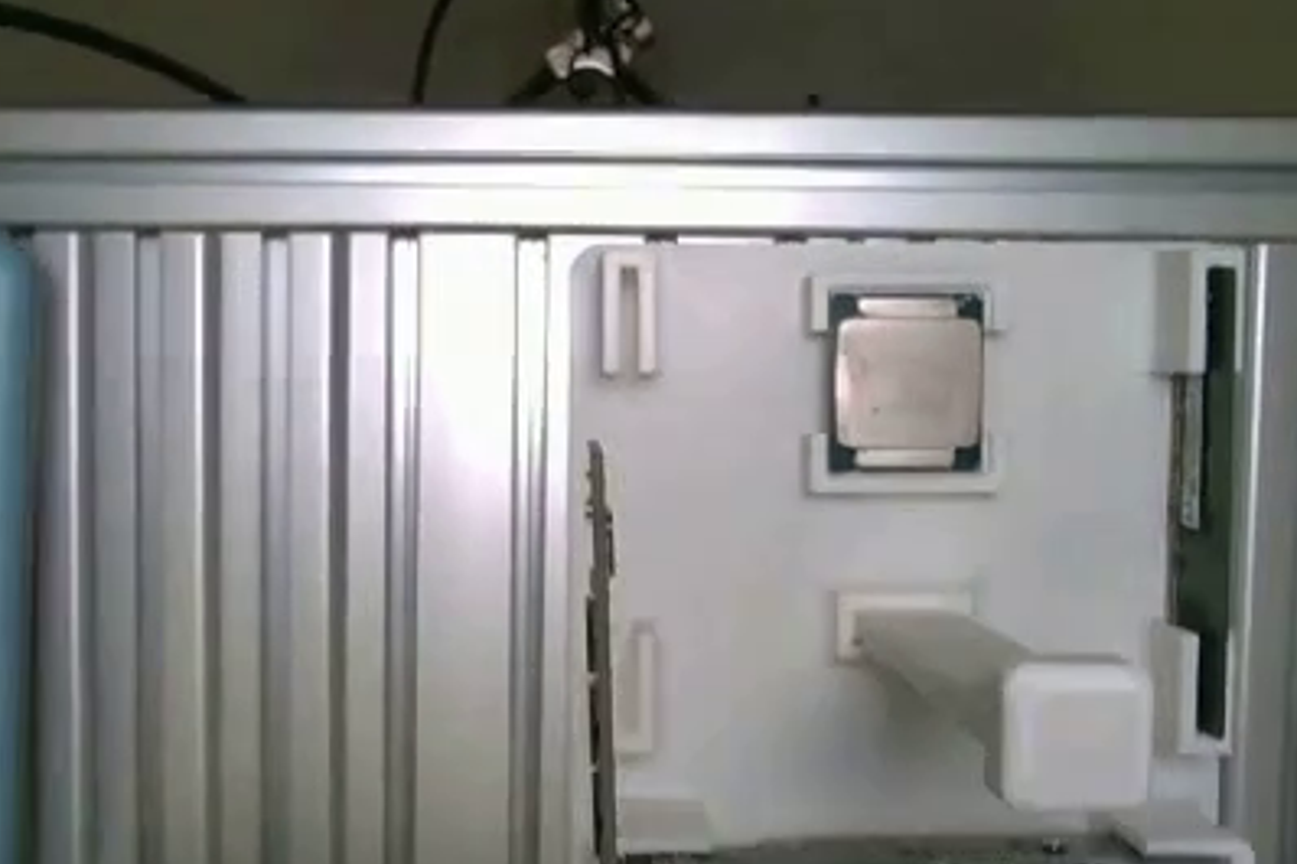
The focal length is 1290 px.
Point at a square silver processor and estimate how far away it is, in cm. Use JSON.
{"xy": [907, 353], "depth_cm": 37.4}
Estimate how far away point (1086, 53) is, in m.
1.23
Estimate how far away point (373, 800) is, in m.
0.40
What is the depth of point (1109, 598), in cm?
38.8
